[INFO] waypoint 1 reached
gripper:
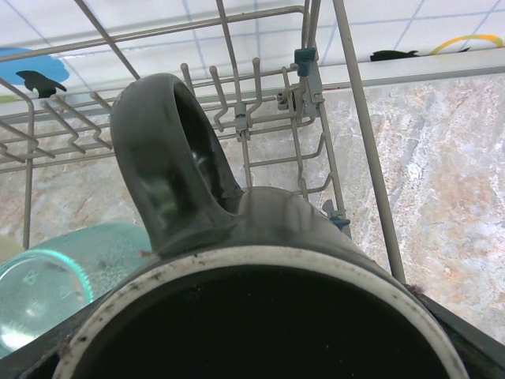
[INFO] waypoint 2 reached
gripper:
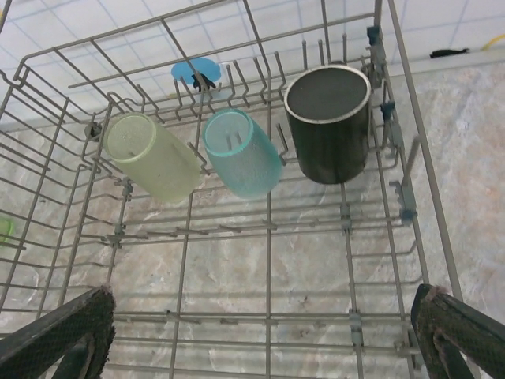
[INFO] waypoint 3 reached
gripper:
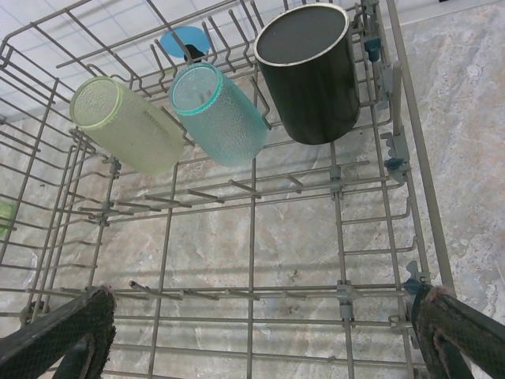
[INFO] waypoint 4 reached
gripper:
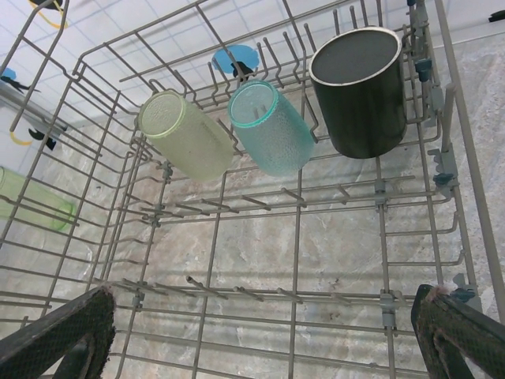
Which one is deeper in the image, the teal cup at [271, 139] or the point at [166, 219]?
The point at [166, 219].

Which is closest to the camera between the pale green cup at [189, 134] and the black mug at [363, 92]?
The black mug.

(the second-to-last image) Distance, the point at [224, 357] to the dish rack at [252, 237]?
12.7cm.

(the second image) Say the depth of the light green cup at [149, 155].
31.6cm.

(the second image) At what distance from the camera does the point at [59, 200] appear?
53.9cm.

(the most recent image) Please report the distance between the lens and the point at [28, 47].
58.7cm.

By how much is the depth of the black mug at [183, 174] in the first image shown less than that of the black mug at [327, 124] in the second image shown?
20.9cm.

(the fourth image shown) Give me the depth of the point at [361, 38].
27.5cm.

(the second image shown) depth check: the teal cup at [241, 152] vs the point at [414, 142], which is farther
The teal cup at [241, 152].

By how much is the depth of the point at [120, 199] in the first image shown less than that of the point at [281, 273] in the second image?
7.1cm.

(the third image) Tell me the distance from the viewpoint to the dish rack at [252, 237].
35.4cm.

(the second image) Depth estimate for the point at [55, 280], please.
46.9cm.

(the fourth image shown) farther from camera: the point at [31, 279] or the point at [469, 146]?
The point at [31, 279].

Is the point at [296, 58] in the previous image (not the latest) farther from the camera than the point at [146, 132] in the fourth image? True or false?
False.

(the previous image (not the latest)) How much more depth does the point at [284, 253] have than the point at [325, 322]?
4.5cm.

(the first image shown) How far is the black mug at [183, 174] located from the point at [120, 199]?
26.7cm.

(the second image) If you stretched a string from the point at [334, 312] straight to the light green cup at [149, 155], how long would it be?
26.0cm.

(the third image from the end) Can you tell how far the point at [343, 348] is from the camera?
32.2cm.

